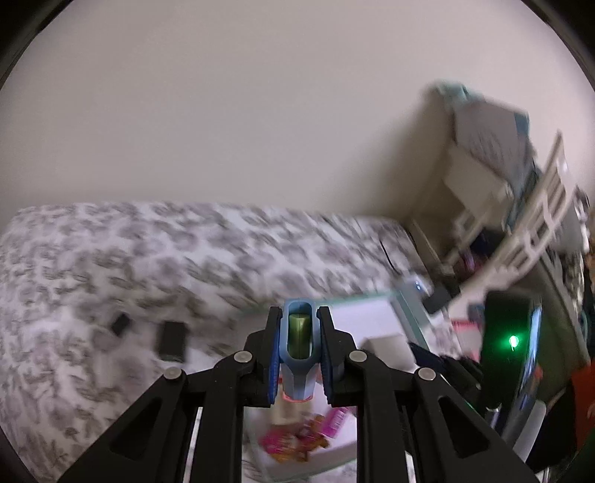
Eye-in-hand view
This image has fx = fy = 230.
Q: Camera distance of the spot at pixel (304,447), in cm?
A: roughly 19.3 centimeters
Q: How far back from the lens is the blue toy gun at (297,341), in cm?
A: roughly 10.6 centimeters
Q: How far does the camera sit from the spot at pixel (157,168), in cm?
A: roughly 40.7 centimeters
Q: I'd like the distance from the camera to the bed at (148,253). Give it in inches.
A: roughly 14.0 inches
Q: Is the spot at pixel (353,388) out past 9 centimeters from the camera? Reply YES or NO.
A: NO
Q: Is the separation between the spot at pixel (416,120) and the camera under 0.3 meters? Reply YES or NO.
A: NO
